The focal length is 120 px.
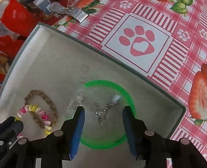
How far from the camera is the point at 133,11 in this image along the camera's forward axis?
155 millimetres

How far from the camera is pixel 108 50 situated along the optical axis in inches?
6.04

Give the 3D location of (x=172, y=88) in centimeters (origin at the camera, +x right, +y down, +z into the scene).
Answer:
(8.2, 0.6, 13.0)

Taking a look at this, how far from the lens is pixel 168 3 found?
0.475ft

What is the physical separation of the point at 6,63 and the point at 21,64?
12.36 inches

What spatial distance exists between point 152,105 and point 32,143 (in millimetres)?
119

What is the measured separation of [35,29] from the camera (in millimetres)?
144

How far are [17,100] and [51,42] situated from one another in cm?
11.3

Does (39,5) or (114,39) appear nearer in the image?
(114,39)

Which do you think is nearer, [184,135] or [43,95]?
[184,135]

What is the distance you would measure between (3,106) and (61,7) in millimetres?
214

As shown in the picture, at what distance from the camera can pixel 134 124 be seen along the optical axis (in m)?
0.092

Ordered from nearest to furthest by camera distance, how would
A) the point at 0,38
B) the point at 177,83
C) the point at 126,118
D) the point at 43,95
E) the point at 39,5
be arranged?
the point at 126,118
the point at 177,83
the point at 43,95
the point at 0,38
the point at 39,5

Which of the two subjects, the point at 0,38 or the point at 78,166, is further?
the point at 0,38

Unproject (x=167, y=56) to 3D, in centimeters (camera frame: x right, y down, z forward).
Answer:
(8.0, -3.3, 13.6)

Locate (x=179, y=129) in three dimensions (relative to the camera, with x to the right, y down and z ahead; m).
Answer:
(0.091, 0.056, 0.121)

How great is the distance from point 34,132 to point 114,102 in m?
0.125

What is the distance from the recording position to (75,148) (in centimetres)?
7.6

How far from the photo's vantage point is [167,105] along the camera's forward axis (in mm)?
111

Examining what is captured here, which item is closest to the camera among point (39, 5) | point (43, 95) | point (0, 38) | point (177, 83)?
point (177, 83)

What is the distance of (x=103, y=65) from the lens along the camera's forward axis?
13.8 cm

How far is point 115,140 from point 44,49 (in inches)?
6.37

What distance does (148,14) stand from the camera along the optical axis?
0.487 ft
